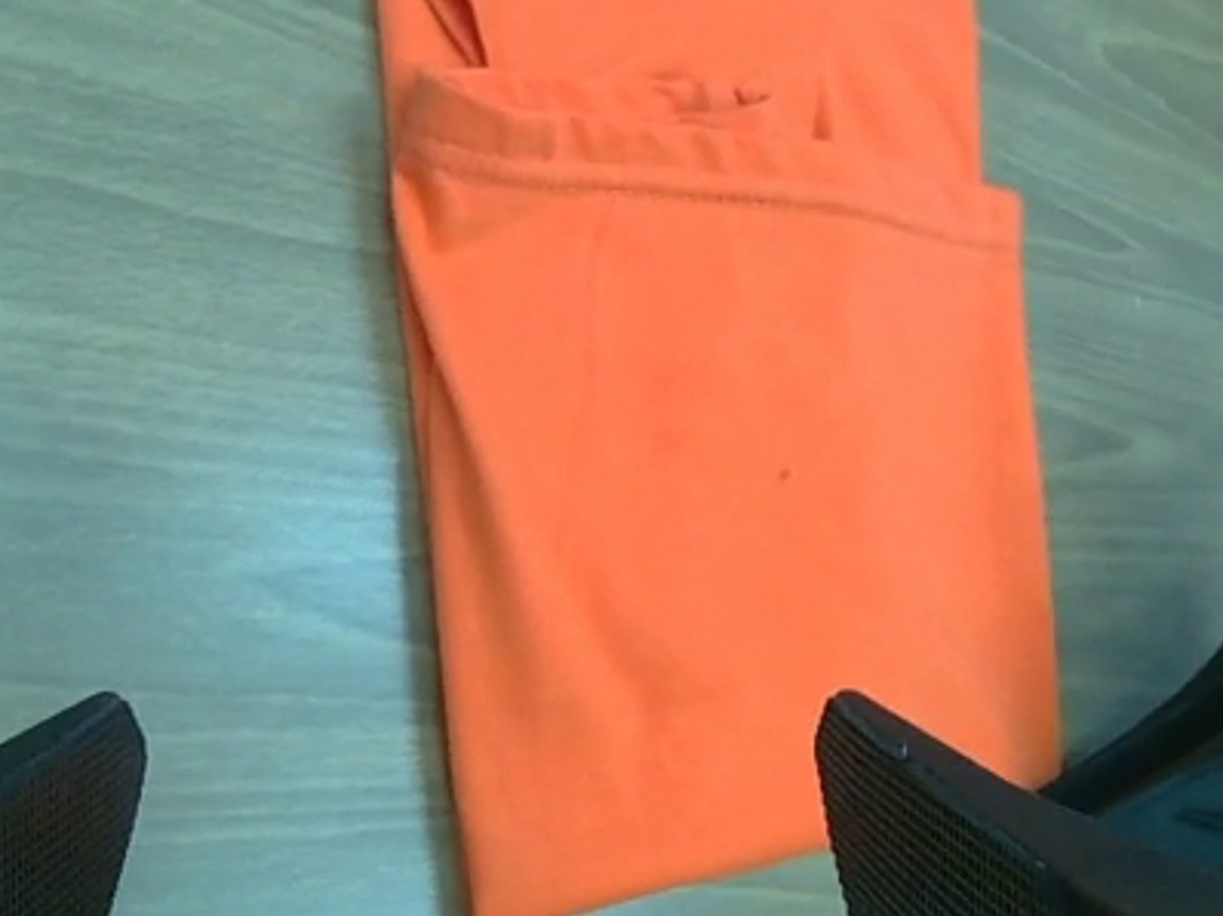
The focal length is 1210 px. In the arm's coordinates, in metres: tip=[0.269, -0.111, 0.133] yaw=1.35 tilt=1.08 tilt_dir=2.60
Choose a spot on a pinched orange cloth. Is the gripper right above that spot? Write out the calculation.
Pinched orange cloth: at (714, 311)
Spot straight below the gripper: (200, 705)
Gap right in the picture ≈ 0.127 m
Gap up in the picture ≈ 0.100 m
Picture right, in the arm's axes = (cos(yaw), sin(yaw)) = (cos(1.35), sin(1.35)) = (0.219, 0.976)
Picture up, in the arm's axes = (-sin(yaw), cos(yaw)) = (-0.976, 0.219)
Move = gap right × picture right + gap up × picture up = 0.127 × (0.219, 0.976) + 0.100 × (-0.976, 0.219) = (-0.070, 0.146) m
New position = tip + move = (0.269, -0.111) + (-0.070, 0.146) = (0.199, 0.035) m
Length of the move = √((-0.070)² + 0.146²) = 0.162 m
Lined up (within 0.02 m)? 0.162 ≥ 0.02, so no
